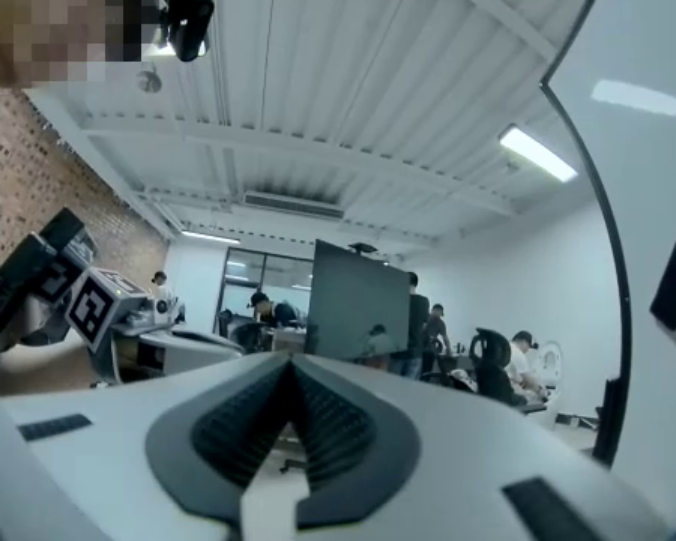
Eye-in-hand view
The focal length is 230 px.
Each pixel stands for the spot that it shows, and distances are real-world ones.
<question>The point at (99, 199) and the point at (409, 63): distance?</question>
<answer>3.73 meters</answer>
<question>Tell me the distance from the camera to the point at (218, 295).</question>
<answer>3.88 meters</answer>
<question>Say how much deeper the point at (223, 259) sits than the point at (99, 199).</question>
<answer>2.13 meters</answer>
<question>Find the depth of the point at (254, 47).</question>
<answer>1.05 meters</answer>
<question>Could you estimate how far the point at (181, 125) is from the camera?</question>
<answer>1.59 meters</answer>
<question>closest to cam between the point at (409, 63) and the point at (236, 38)?</question>
<answer>the point at (236, 38)</answer>
<question>I'm wondering how far the point at (223, 259) is from the point at (236, 38).</question>
<answer>3.66 meters</answer>
<question>What is the Euclidean distance between the point at (181, 125) and the point at (254, 47)?</question>
<answer>1.14 meters</answer>
